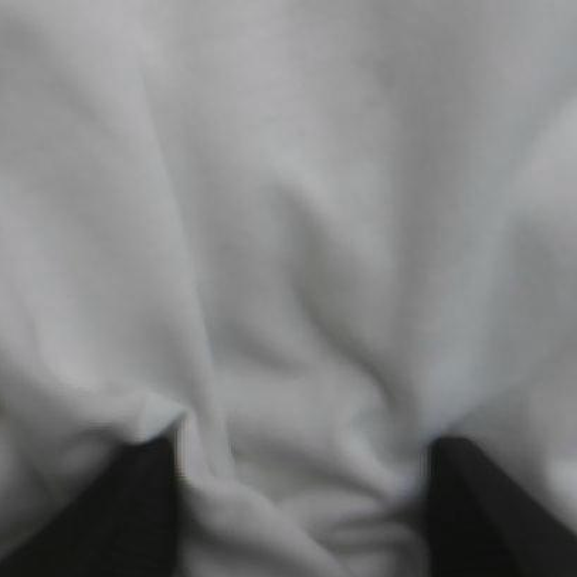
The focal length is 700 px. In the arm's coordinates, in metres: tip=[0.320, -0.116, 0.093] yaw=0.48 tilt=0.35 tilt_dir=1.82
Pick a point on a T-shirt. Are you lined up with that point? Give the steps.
T-shirt: at (319, 214)
Spot straight below the gripper: (308, 489)
Offset right in the picture ≈ 0.003 m
Offset up in the picture ≈ 0.046 m
Picture right, in the arm's axes = (cos(yaw), sin(yaw)) = (cos(0.48), sin(0.48)) = (0.887, 0.462)
Picture up, in the arm's axes = (-sin(yaw), cos(yaw)) = (-0.462, 0.887)
Move = offset right × picture right + offset up × picture up = 0.003 × (0.887, 0.462) + 0.046 × (-0.462, 0.887) = (-0.019, 0.042) m
Target = tip + move = (0.320, -0.116) + (-0.019, 0.042) = (0.301, -0.074) m
Length of the move = √((-0.019)² + 0.042²) = 0.046 m
Lined up (within 0.02 m)? 0.046 ≥ 0.02, so no
